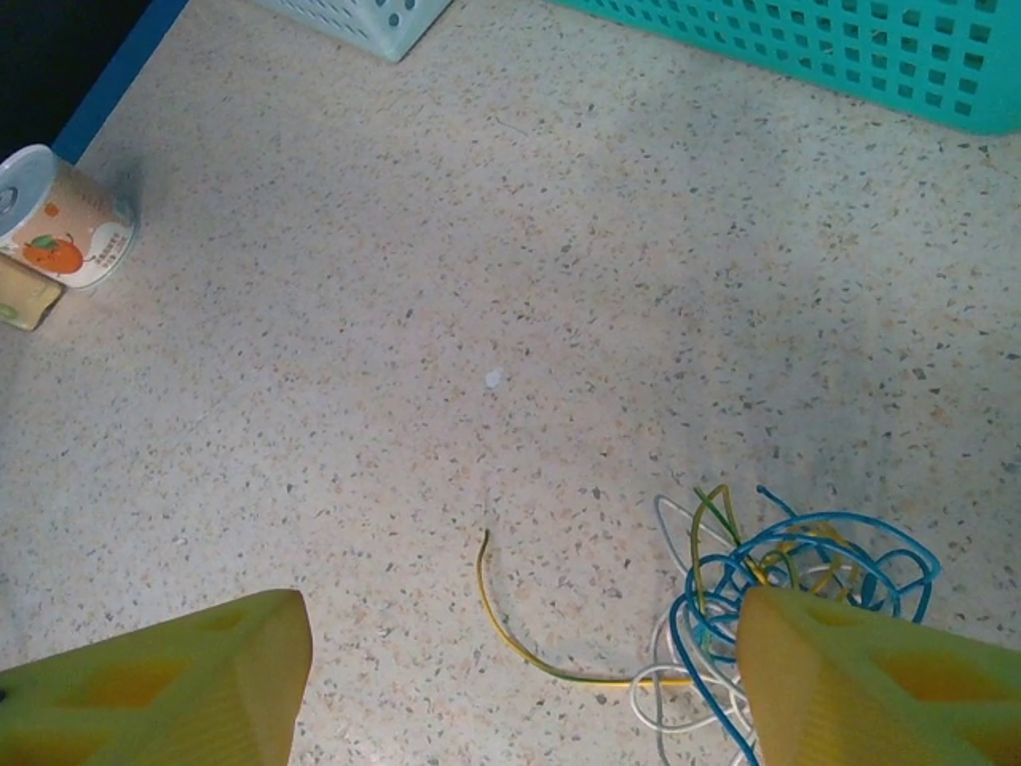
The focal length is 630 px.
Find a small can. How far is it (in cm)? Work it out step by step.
Pixel: (55, 224)
Endpoints: (28, 267), (84, 174)
Size in the image = sqrt((84 - 28)**2 + (267 - 174)**2) = 109 px
Real size ~ 7.1 cm
Distance = focal length * real size / size in the image = 630 * 7.1 / 109 = 41.0 cm
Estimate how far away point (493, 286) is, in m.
0.303
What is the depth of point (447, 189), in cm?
33.8
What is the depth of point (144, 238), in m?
0.432
